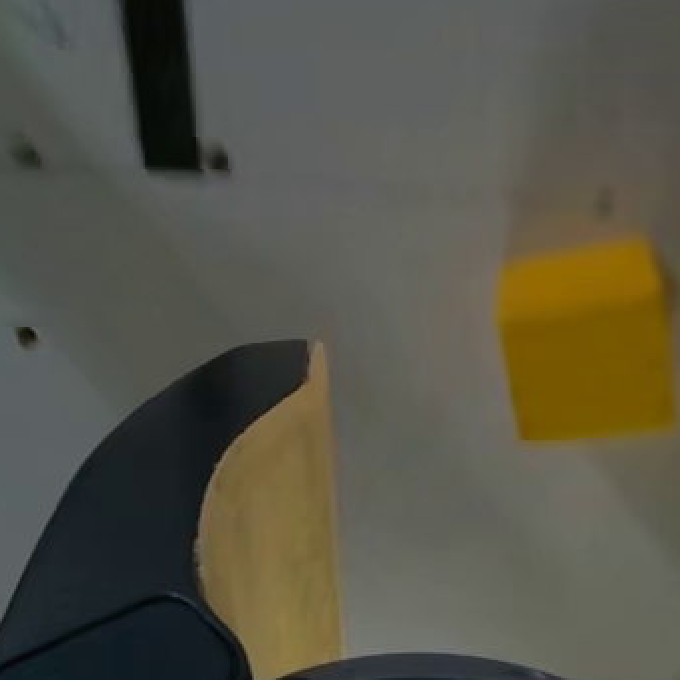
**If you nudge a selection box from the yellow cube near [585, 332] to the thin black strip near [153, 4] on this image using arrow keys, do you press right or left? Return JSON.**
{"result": "left"}

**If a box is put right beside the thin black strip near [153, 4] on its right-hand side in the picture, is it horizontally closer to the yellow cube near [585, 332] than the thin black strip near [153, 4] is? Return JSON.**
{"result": "yes"}

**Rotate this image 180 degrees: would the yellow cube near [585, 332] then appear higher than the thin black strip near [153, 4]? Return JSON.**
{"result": "yes"}

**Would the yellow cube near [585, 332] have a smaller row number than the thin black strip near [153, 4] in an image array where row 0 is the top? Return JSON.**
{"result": "no"}

